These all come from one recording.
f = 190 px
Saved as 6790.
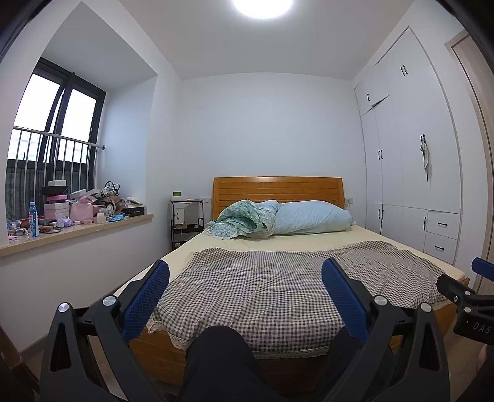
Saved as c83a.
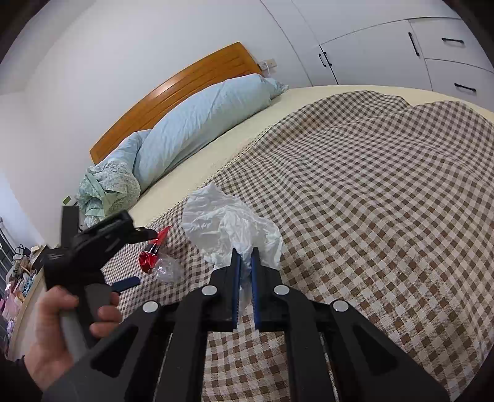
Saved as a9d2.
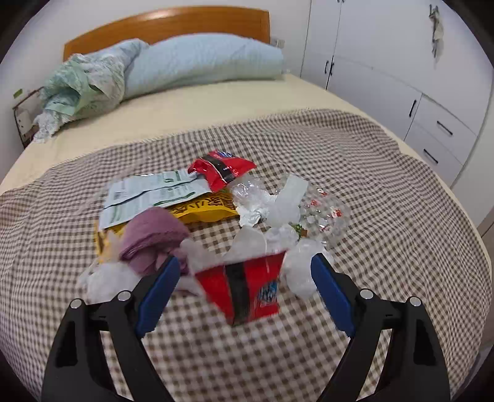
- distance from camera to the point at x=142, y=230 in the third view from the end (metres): 1.7
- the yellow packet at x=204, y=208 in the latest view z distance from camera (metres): 0.2
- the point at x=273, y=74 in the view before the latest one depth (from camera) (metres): 1.4
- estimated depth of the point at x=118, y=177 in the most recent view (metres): 0.3
